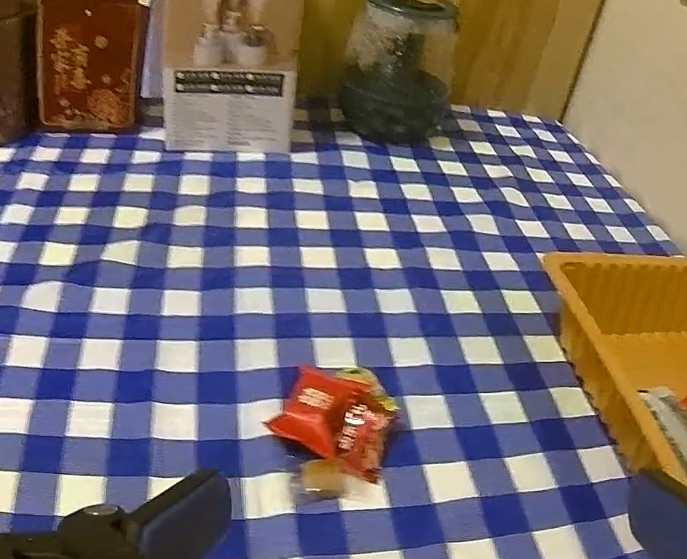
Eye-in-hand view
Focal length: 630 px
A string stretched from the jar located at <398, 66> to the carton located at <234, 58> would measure 0.174 m.
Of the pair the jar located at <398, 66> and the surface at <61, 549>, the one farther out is the jar located at <398, 66>.
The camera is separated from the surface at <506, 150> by 0.738 m.
